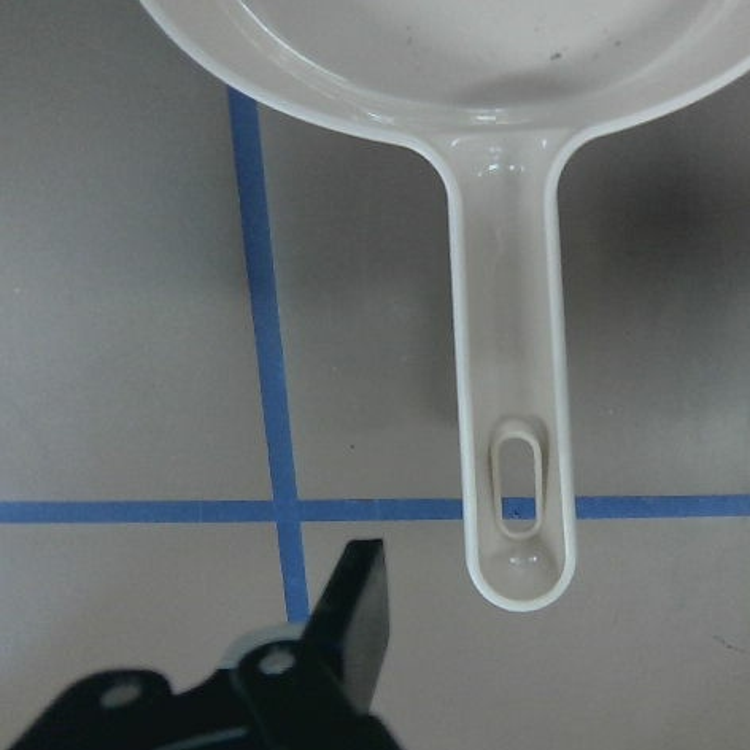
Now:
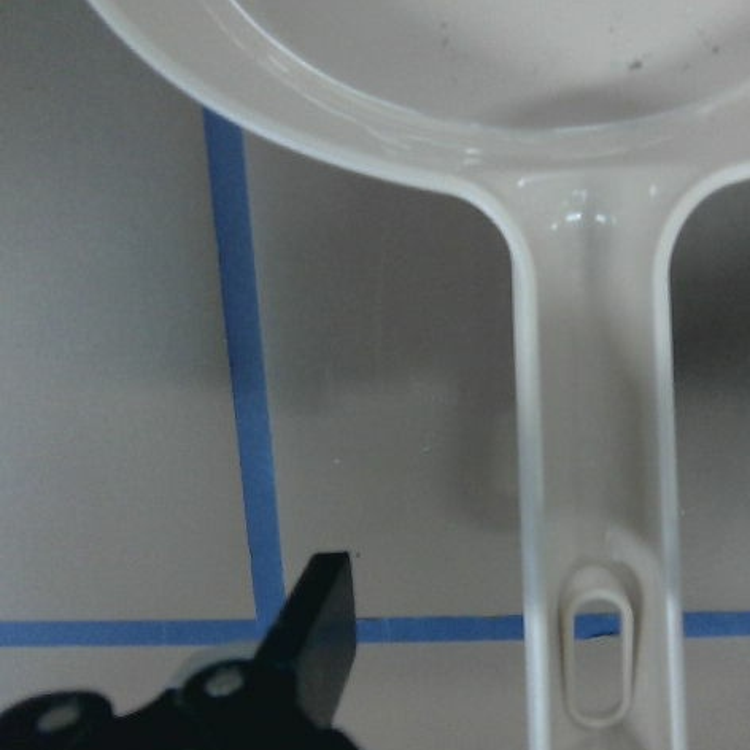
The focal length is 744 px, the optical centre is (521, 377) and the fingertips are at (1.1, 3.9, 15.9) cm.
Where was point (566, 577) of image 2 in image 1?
[494, 426]
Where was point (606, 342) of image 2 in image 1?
[517, 258]
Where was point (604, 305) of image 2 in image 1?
[516, 231]
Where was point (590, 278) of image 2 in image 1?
[506, 212]
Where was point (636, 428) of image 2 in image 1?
[541, 313]
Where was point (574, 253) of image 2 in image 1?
[494, 193]
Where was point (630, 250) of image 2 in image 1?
[531, 189]
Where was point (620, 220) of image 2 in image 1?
[526, 168]
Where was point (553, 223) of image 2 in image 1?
[479, 171]
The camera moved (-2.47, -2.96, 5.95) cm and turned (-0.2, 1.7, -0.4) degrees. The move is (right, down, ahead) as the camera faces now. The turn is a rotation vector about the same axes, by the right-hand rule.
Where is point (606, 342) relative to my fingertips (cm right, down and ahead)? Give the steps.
Match in image 1: (517, 258)
Lens distortion: small
With the camera's turn undone = (517, 258) rotated by (0.2, -1.7, 0.4) degrees = (496, 255)
Parallax in x = 496 − 606 = -110 px
Pixels from centre = 496 − 521 = -25 px
Depth = (focal length × move right − pixels from centre × move ahead) ÷ parallax = (744 × (-2.47) − (-25) × 5.95) ÷ (-110) = (-1837.68 − (-148.75)) ÷ (-110) = -1688.93 ÷ (-110) = 15.4 cm
Right of the camera = (x − centre x) × depth ÷ focal length = (606 − 521) × 15.4 ÷ 744 = 1.8 cm
Down from the camera = (y − centre y) × depth ÷ focal length = (342 − 377) × 15.4 ÷ 744 = -0.7 cm
From the fingertips = (right, down, depth) − fingertips = (1.8, -0.7, 15.4) − (1.1, 3.9, 15.9) = (0.7, -4.6, -0.5) cm
If I closed now, would that point be between the fingertips? no
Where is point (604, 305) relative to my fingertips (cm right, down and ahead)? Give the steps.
Match in image 1: (516, 231)
Lens distortion: small
With the camera's turn undone = (516, 231) rotated by (0.2, -1.7, 0.4) degrees = (495, 228)
Parallax in x = 495 − 604 = -109 px
Pixels from centre = 495 − 521 = -26 px
Depth = (focal length × move right − pixels from centre × move ahead) ÷ parallax = (744 × (-2.47) − (-26) × 5.95) ÷ (-109) = (-1837.68 − (-154.7)) ÷ (-109) = -1682.98 ÷ (-109) = 15.4 cm
Right of the camera = (x − centre x) × depth ÷ focal length = (604 − 521) × 15.4 ÷ 744 = 1.7 cm
Down from the camera = (y − centre y) × depth ÷ focal length = (305 − 377) × 15.4 ÷ 744 = -1.5 cm
From the fingertips = (right, down, depth) − fingertips = (1.7, -1.5, 15.4) − (1.1, 3.9, 15.9) = (0.6, -5.4, -0.5) cm
If I closed now, would that point be between the fingertips? no
